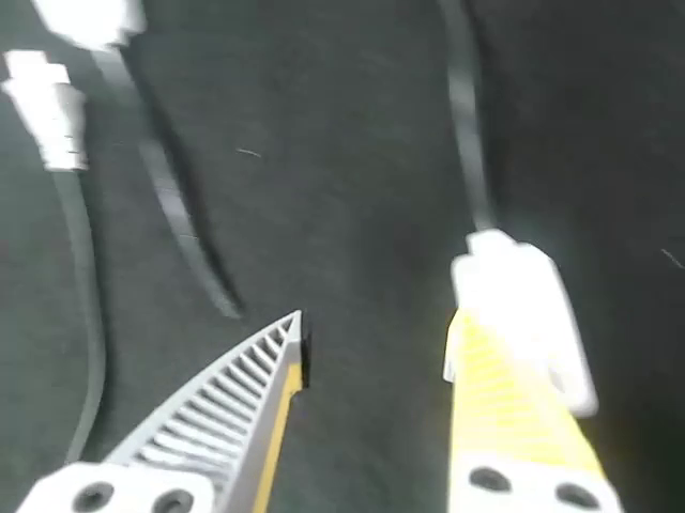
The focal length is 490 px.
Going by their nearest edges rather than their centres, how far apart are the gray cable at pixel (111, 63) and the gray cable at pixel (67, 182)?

31 mm.

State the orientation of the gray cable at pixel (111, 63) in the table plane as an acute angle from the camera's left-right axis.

62 degrees.

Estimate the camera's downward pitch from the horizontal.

76 degrees.

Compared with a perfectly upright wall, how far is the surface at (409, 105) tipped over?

90 degrees.

